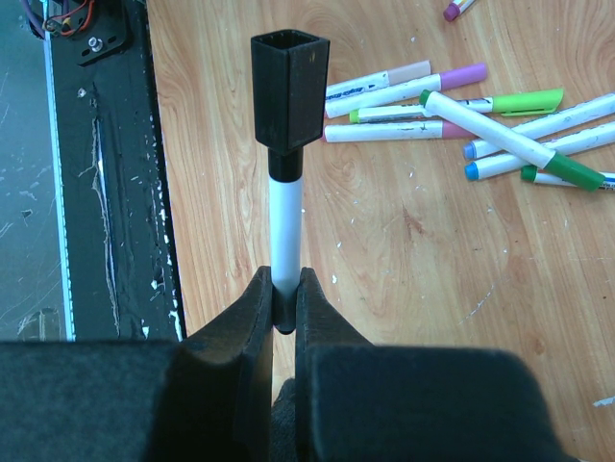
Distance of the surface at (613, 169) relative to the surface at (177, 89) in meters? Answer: Around 0.353 metres
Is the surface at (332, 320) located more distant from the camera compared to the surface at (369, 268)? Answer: No
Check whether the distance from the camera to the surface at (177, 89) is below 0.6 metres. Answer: Yes
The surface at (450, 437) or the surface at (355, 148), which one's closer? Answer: The surface at (450, 437)
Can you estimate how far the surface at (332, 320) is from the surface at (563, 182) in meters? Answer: Around 0.223 metres
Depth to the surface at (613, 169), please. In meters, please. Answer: Around 0.236 metres
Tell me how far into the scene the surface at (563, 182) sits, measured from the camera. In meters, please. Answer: Around 0.238 metres
